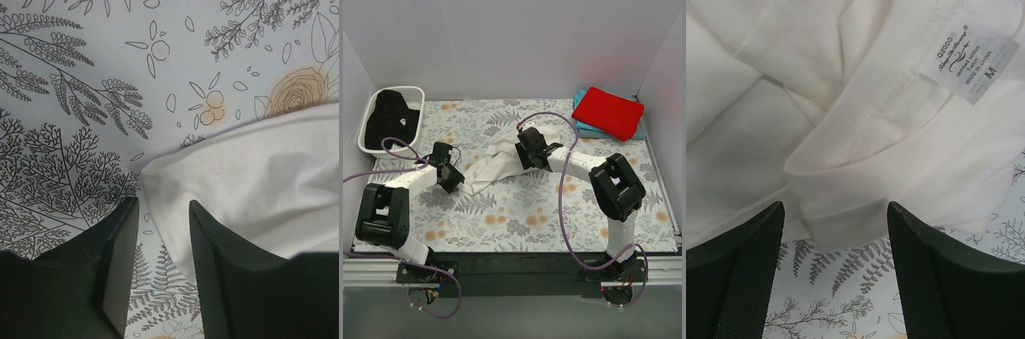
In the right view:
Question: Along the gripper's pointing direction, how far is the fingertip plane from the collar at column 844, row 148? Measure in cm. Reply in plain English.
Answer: Depth-wise, along the approach, the collar at column 844, row 148 lies in front of the fingers by 2.9 centimeters.

